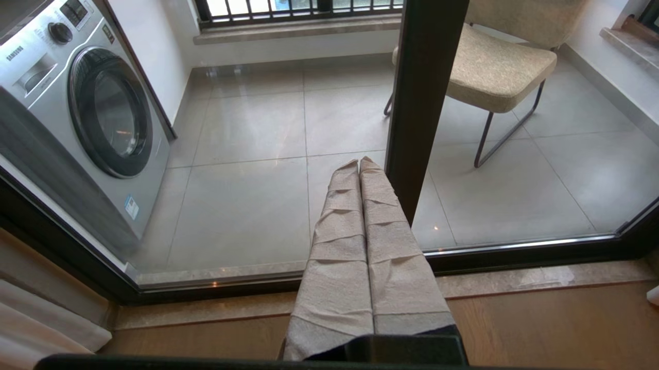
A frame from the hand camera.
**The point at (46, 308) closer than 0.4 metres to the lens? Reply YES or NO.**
NO

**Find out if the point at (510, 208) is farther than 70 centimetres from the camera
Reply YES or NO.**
YES

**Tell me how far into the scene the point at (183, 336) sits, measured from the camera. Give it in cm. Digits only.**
106.7

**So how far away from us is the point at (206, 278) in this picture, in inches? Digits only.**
45.4

